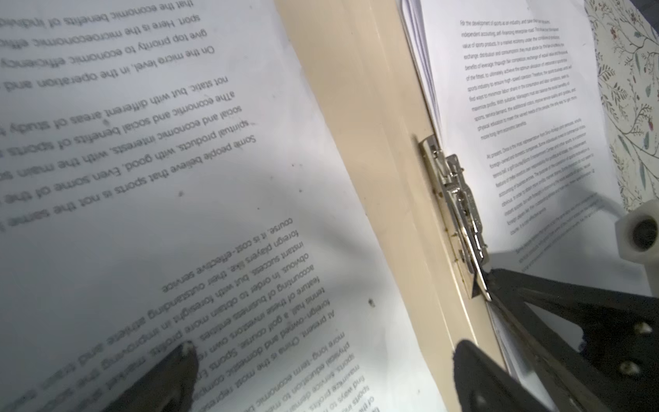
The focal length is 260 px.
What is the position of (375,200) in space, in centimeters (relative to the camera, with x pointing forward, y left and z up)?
(13.7, -2.4, 0.3)

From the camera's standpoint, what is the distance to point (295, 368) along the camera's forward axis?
0.111 m

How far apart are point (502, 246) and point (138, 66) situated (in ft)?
0.713

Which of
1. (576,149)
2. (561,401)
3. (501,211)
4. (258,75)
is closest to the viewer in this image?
(258,75)

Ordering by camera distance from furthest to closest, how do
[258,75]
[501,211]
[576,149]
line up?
[576,149] > [501,211] > [258,75]

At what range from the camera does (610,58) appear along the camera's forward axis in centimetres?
31.6

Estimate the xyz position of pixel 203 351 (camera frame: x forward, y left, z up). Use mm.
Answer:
(97, 47, -51)

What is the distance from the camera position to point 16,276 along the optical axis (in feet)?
0.254

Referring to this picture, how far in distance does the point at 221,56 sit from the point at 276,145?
42 mm

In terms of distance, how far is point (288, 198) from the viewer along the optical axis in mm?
117

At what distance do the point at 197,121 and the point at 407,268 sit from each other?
120 mm

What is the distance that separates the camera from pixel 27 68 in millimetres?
84

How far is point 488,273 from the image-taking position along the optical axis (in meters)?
0.167

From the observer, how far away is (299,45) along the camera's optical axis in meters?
0.130

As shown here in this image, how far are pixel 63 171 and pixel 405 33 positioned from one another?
180 millimetres

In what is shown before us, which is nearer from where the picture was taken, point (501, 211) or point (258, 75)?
point (258, 75)

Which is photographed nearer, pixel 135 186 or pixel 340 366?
pixel 135 186

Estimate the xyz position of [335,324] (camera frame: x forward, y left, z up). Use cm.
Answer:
(12.1, -0.3, -5.1)

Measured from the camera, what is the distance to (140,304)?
9.0 centimetres

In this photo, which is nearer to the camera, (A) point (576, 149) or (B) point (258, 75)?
(B) point (258, 75)

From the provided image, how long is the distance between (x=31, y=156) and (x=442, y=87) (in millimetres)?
201

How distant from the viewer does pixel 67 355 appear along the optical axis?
8.1 cm

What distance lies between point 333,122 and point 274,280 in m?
0.076
